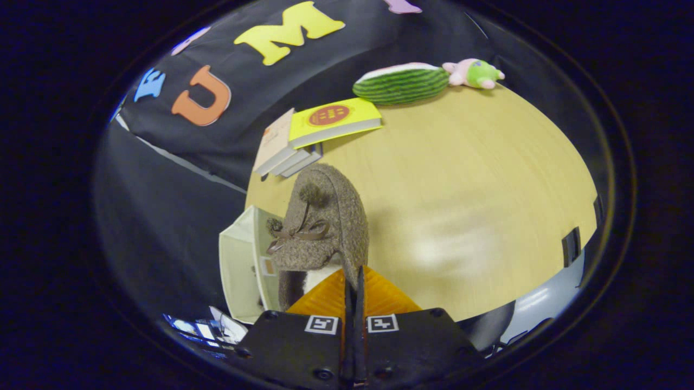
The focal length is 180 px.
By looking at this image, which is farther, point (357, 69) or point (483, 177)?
point (357, 69)

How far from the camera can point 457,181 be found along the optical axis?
31.2cm

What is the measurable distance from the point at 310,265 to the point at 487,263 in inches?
11.42

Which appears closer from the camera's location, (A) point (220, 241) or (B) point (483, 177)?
(B) point (483, 177)

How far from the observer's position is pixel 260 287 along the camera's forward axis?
0.737ft

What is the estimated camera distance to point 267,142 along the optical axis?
556 mm

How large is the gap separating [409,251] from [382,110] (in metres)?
0.500

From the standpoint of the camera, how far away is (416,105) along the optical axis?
17.78 inches

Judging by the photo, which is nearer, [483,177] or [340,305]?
[340,305]

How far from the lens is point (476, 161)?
0.302 metres

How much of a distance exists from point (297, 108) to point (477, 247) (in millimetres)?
844

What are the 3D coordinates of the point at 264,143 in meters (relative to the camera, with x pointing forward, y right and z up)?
(0.571, -0.326, 0.251)

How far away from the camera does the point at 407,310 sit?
79 mm

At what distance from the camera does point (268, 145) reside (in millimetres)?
538

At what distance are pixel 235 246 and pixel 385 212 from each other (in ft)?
1.349

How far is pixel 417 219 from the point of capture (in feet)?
1.076

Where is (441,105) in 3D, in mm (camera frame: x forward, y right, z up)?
(404, 262, 327)

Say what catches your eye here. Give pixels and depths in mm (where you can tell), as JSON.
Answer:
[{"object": "watermelon plush", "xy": [400, 83], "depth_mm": 372}, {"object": "table", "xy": [488, 195], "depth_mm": 267}, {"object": "small plush toy", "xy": [474, 73]}, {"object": "shoe", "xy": [319, 228]}, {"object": "storage box", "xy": [238, 271], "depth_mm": 360}]
